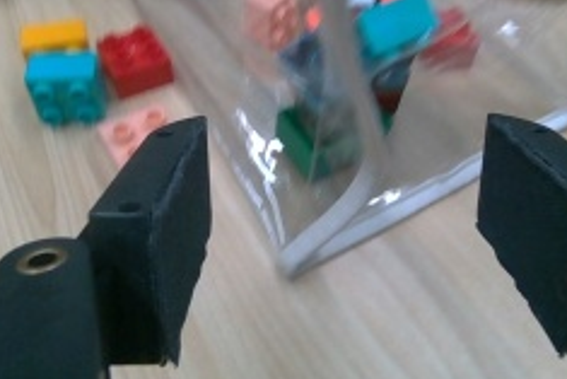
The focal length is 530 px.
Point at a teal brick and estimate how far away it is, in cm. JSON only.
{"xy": [63, 78], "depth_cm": 24.7}
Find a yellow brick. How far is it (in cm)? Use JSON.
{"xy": [56, 37], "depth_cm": 26.4}
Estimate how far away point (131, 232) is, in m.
0.064
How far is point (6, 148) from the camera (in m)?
0.254
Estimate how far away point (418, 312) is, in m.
0.217
